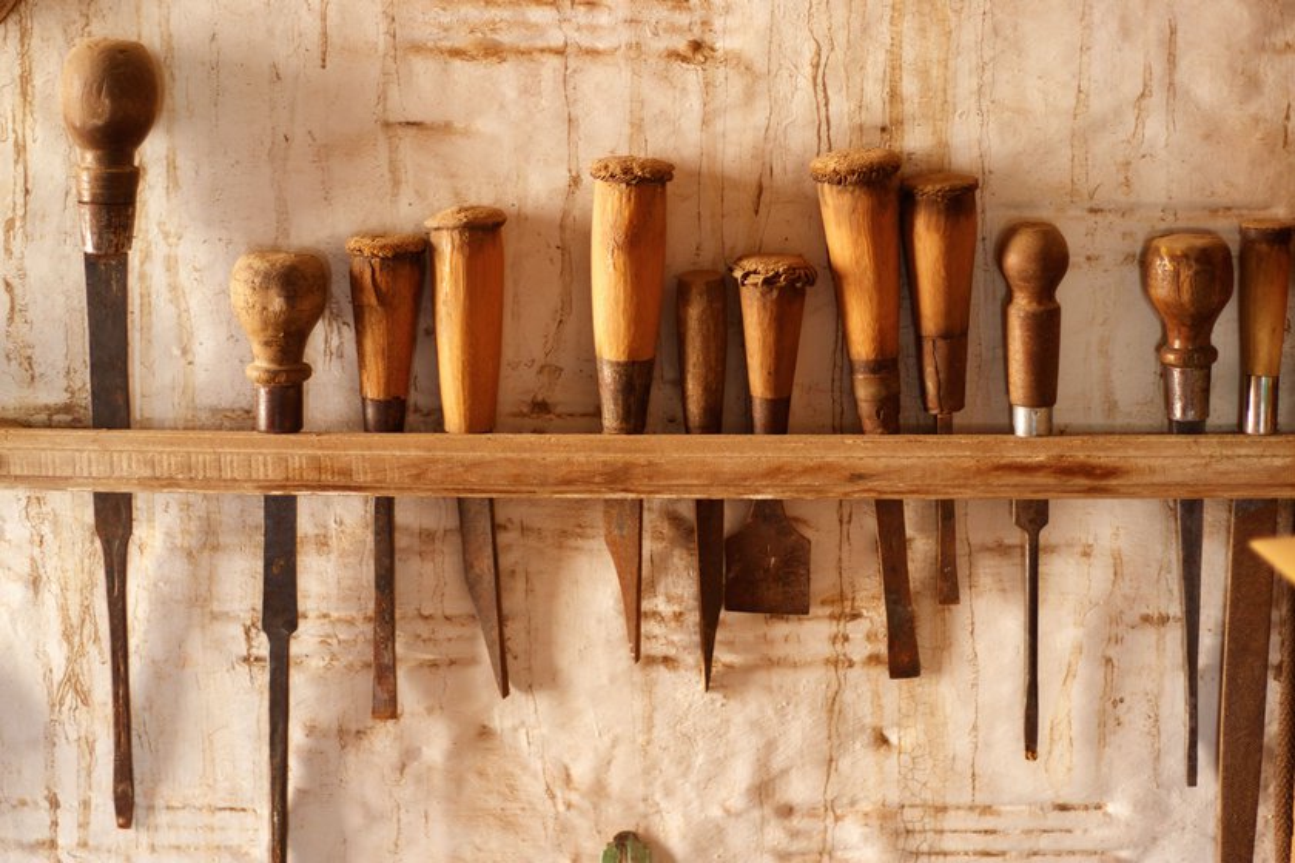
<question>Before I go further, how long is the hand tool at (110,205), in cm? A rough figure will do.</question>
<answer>roughly 36 cm</answer>
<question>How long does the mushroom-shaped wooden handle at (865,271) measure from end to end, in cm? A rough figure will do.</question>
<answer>roughly 13 cm</answer>
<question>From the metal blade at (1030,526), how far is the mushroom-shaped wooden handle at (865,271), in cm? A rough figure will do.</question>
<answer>roughly 15 cm</answer>
